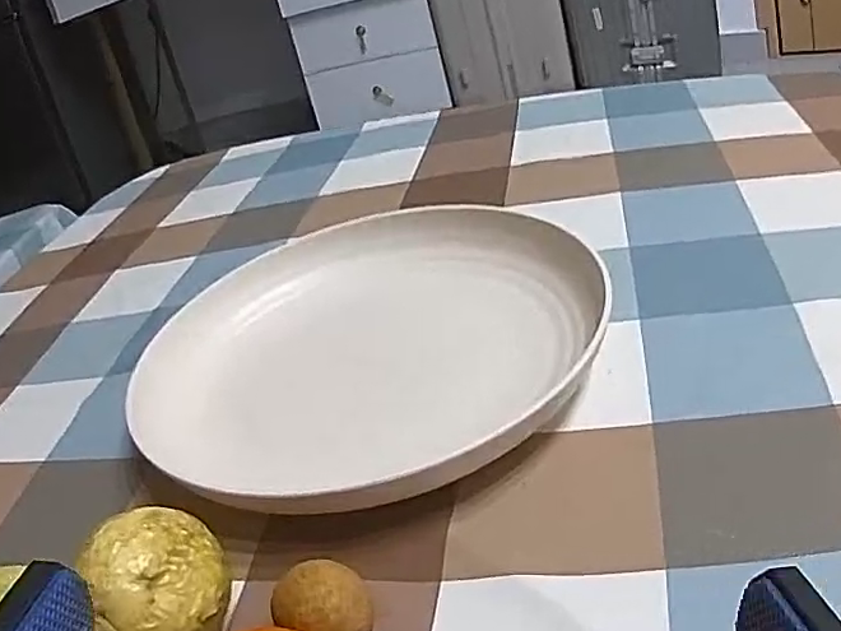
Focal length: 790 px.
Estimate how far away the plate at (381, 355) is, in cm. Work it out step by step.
Actual size ≈ 19.9 cm
Edges: (134, 441), (609, 282)
Apparent size = √((609 − 134)² + (441 − 282)²) = 501 px
Distance from the camera = focal length × actual size / apparent size = 790 × 19.9 / 501 = 31.4 cm
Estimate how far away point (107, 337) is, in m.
0.43
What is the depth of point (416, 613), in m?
0.22
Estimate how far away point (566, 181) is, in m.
0.46
